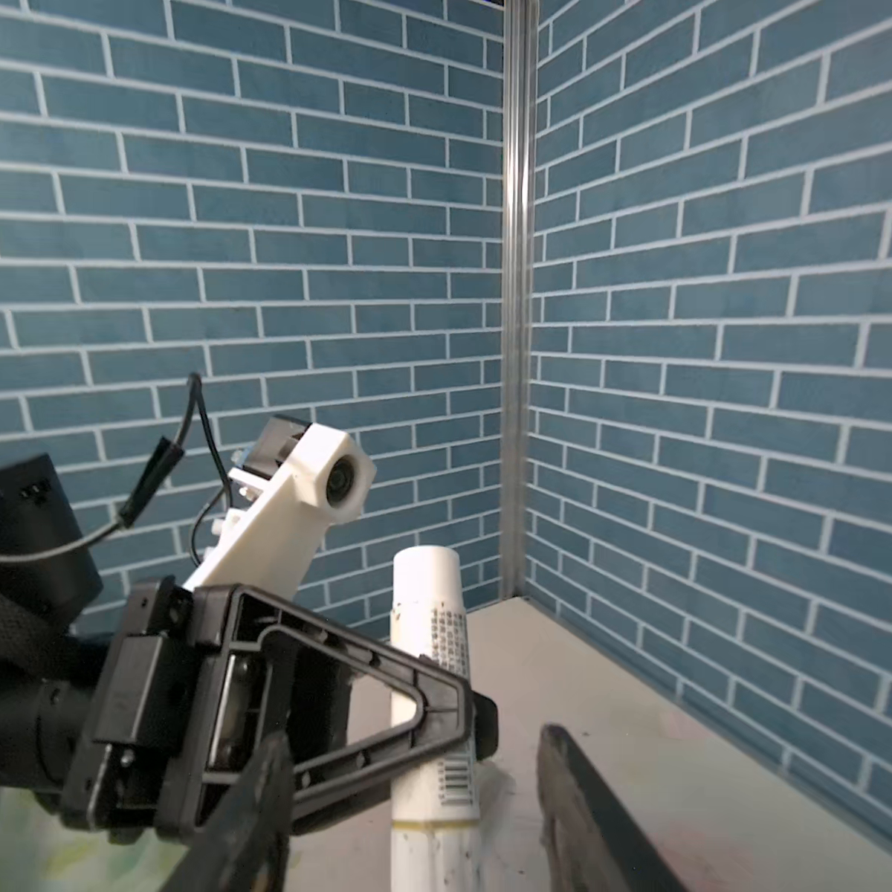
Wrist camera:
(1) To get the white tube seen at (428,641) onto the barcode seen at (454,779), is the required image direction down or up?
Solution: Down
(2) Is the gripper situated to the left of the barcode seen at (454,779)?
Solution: Yes
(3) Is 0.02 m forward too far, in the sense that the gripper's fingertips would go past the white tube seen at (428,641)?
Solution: No
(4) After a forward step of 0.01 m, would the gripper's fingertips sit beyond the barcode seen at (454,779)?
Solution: No
